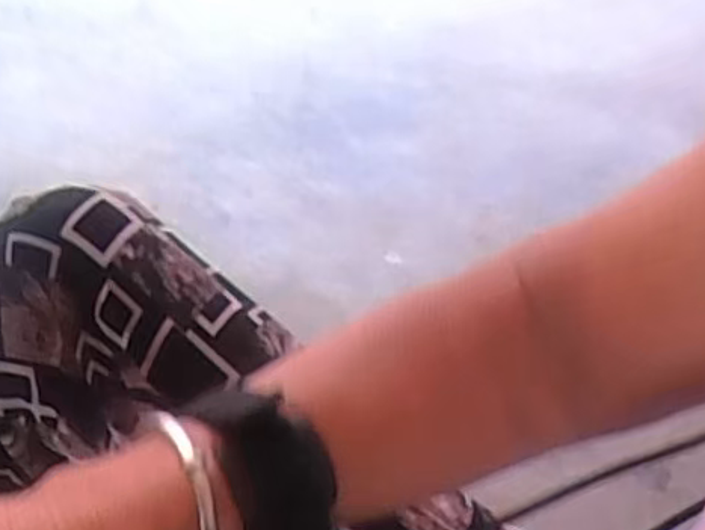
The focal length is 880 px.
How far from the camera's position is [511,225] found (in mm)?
1149

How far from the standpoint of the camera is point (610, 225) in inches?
12.33

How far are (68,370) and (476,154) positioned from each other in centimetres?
94.5

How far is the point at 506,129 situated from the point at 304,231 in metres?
0.416

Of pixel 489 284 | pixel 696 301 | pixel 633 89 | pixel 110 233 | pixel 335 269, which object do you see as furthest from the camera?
pixel 633 89

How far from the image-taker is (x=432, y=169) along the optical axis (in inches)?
48.92

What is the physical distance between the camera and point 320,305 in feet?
3.425

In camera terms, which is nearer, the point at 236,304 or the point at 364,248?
the point at 236,304

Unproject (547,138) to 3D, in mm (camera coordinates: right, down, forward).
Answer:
(277, -178, 1371)

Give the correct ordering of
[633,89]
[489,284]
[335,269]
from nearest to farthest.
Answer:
[489,284] → [335,269] → [633,89]

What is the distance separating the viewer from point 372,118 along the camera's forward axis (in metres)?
1.314

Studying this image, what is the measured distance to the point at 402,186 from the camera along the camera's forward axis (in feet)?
3.949

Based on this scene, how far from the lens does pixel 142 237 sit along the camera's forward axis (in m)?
0.451

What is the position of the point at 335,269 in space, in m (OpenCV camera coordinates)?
(-0.022, 0.007, 1.057)

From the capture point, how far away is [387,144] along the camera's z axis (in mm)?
1277

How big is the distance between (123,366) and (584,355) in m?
0.221

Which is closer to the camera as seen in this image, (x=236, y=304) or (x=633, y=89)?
(x=236, y=304)

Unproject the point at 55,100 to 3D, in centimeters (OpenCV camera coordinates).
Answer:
(-43.1, -23.7, 126.9)

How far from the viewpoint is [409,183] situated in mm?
1213

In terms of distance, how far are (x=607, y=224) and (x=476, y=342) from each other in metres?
0.059

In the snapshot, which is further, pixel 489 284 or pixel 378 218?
pixel 378 218

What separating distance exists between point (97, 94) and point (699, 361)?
3.710ft

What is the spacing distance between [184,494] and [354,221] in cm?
86.7
